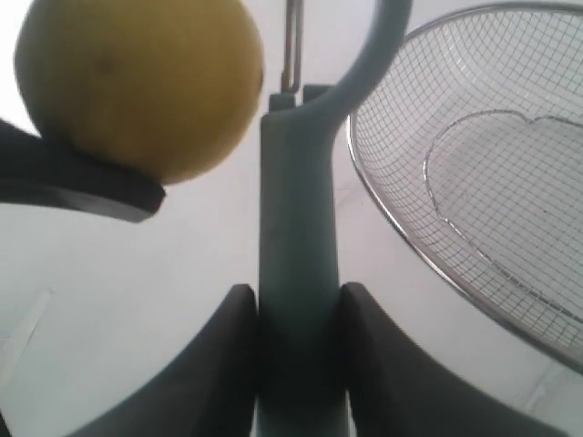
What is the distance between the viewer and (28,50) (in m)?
0.097

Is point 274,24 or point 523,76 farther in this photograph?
point 274,24

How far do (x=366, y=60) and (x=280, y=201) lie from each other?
0.135ft

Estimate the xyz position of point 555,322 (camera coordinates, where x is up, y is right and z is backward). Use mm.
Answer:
(-75, 157, -270)

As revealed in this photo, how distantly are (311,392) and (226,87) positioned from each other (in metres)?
0.070

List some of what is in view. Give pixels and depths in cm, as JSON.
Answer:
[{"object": "peeler handle", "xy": [298, 255], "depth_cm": 10.3}, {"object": "lemon", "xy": [137, 81], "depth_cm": 9.4}]

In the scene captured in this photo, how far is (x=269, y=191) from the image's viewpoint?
0.356 ft

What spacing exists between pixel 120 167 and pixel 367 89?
0.062m

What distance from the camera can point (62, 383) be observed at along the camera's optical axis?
1.091ft

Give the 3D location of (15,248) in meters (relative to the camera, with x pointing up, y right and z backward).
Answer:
(-0.046, -0.251, -0.413)

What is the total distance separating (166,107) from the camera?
9.7cm

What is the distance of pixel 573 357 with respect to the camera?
201mm

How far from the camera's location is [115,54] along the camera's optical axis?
0.092 meters

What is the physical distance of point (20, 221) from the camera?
42.9 cm

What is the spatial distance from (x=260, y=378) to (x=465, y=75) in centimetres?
34.2

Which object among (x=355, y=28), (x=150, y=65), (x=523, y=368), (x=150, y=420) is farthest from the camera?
(x=355, y=28)

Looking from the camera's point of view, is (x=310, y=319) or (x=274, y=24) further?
(x=274, y=24)

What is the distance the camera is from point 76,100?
0.310 feet
